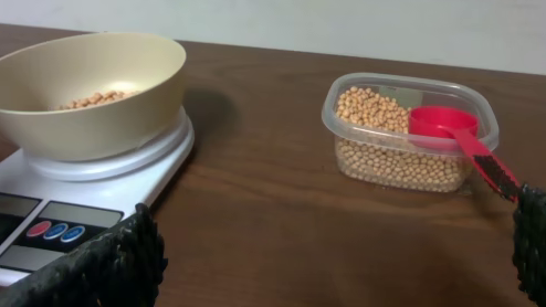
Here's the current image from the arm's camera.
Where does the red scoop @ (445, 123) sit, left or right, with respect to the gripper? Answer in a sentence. The red scoop @ (445, 123) is positioned to the gripper's right.
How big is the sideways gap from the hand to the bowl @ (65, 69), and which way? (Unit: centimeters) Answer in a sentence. In the left-right direction, the bowl @ (65, 69) is displaced from the claw by 27.5 cm to the left.
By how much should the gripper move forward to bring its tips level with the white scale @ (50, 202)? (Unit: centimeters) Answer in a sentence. Projected onto the approach axis, the distance from the fingertips to the white scale @ (50, 202) comes to 15.4 cm.
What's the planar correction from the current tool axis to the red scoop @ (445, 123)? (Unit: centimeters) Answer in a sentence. In the gripper's own frame, pointing the fingers straight at the red scoop @ (445, 123) calls for a shift of 11.7 cm to the right and 9.2 cm down.
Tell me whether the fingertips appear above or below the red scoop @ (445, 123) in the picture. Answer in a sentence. The fingertips appear below the red scoop @ (445, 123) in the picture.
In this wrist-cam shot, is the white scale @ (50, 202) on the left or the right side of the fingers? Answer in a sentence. The white scale @ (50, 202) lies to the gripper's left.
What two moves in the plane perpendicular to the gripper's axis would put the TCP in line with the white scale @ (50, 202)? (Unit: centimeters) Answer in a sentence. The in-plane displacement from the gripper axis to the white scale @ (50, 202) amounts to 22.3 cm to the left and 11.8 cm down.
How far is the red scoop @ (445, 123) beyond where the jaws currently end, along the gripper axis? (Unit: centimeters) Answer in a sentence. Depth-wise, along the approach, the red scoop @ (445, 123) lies in front of the fingers by 24.6 cm.
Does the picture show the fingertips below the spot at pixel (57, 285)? No.
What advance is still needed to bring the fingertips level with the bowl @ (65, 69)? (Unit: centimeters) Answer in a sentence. Looking down the gripper's axis, the fingertips are behind the bowl @ (65, 69) by 28.2 cm.
